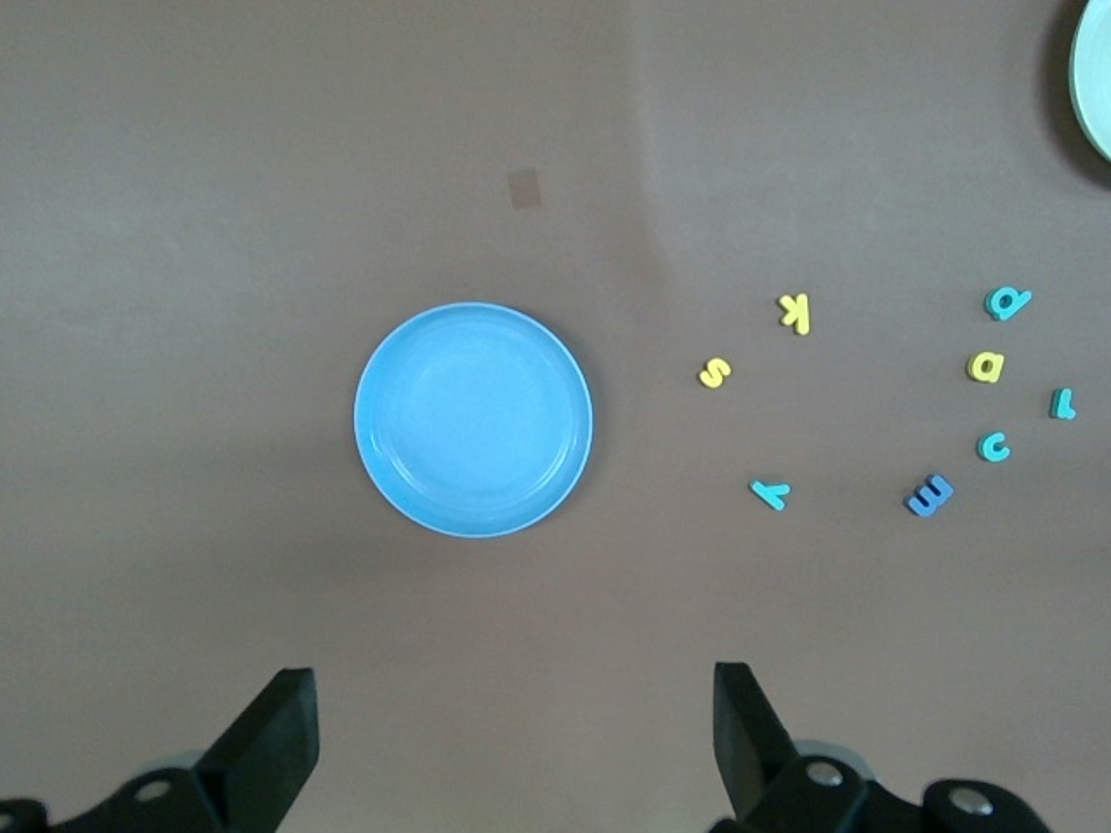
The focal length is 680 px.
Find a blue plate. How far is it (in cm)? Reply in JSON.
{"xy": [473, 419], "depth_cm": 57.6}
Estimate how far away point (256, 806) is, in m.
0.121
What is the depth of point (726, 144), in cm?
54.3
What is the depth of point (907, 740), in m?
0.638
